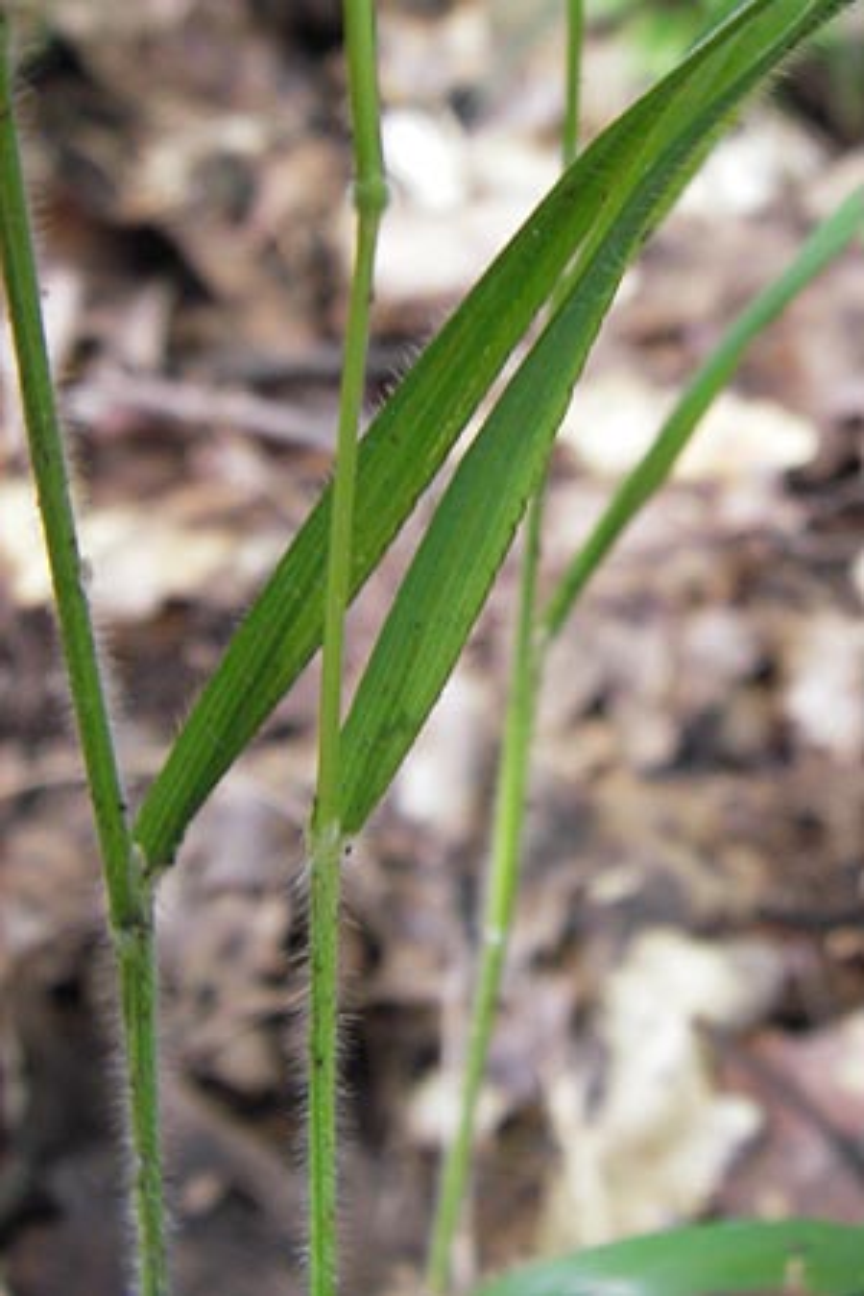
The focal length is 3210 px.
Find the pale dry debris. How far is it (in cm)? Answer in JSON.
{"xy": [655, 1092], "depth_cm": 65.1}
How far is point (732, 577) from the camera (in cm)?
77.0
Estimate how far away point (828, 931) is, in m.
0.678
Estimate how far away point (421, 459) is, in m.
0.419
